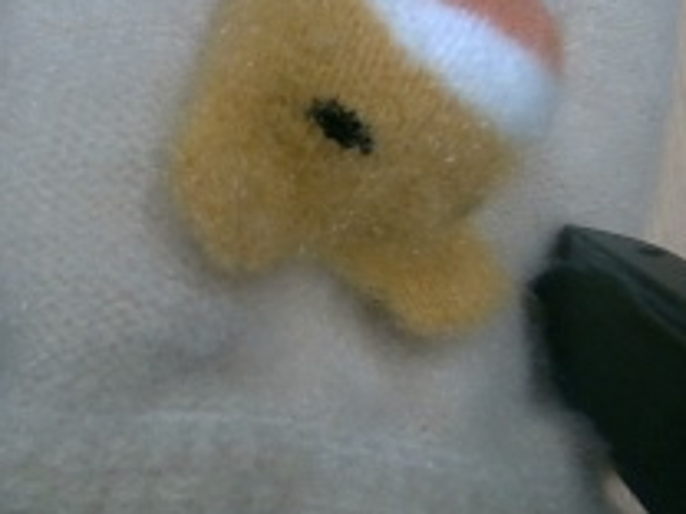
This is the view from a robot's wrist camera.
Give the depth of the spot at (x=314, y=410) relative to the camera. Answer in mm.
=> 75 millimetres.
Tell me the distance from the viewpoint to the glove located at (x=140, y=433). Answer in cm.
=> 7 centimetres.
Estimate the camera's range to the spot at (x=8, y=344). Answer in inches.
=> 3 inches.
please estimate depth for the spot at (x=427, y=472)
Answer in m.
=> 0.08 metres.
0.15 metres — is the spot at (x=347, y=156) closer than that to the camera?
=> Yep.
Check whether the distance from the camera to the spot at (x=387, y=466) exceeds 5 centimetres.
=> Yep.
